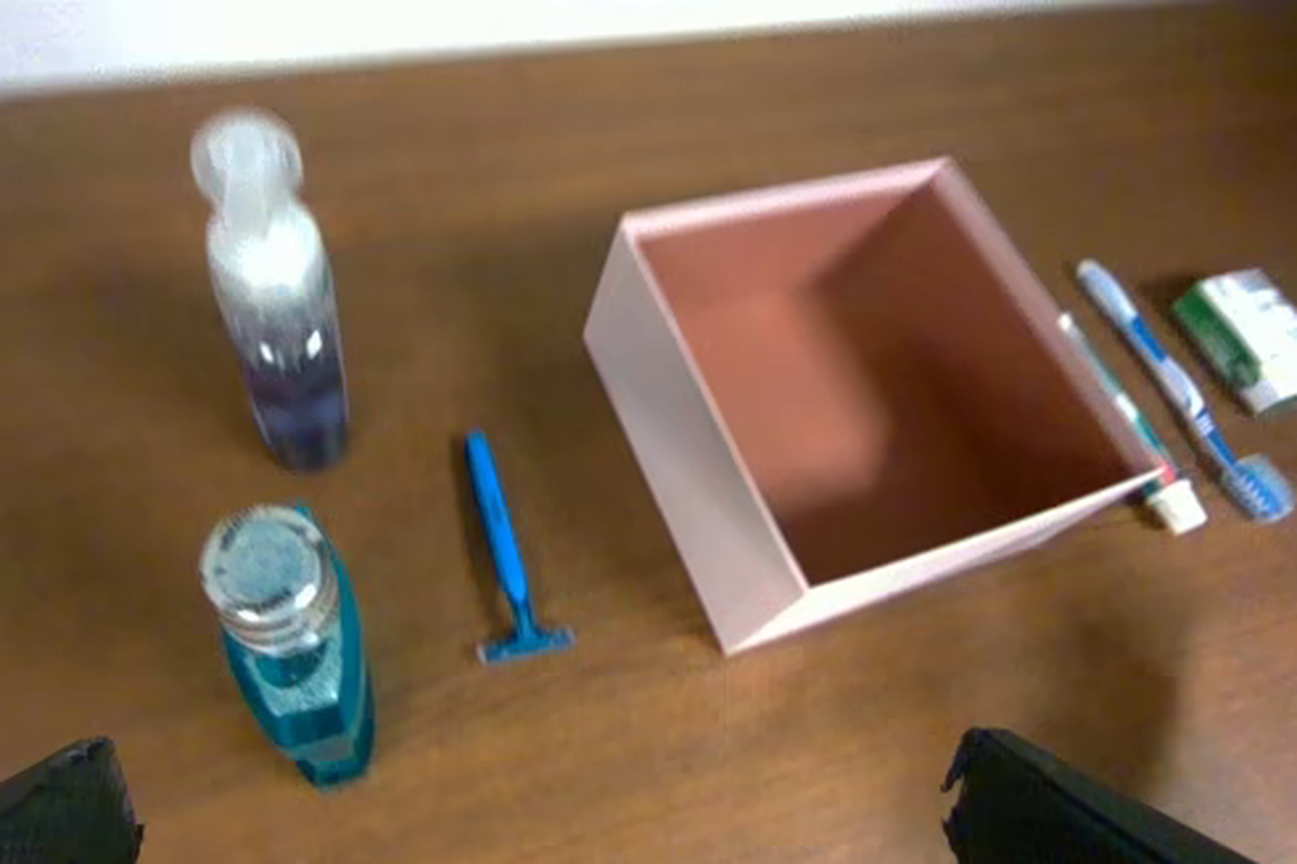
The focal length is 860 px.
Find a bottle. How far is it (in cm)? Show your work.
Position in the image: (270, 273)
Edges: (220, 303), (328, 276)
Size in the image = √((328 - 220)² + (303 - 276)²) = 111 px
True size ≈ 4.1 cm
Distance = focal length × true size / size in the image = 860 × 4.1 / 111 = 31.8 cm
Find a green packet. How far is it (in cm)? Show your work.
Position in the image: (1263, 347)
Edges: (1219, 375), (1295, 309)
Size in the image = √((1295 - 1219)² + (375 - 309)²) = 101 px
True size ≈ 6.3 cm
Distance = focal length × true size / size in the image = 860 × 6.3 / 101 = 53.6 cm
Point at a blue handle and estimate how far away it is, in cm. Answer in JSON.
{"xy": [487, 487], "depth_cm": 41.2}
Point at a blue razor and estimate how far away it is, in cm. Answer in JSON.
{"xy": [534, 638], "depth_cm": 39.1}
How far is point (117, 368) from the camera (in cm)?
43.0
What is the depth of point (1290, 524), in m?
0.494
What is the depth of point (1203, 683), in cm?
44.0
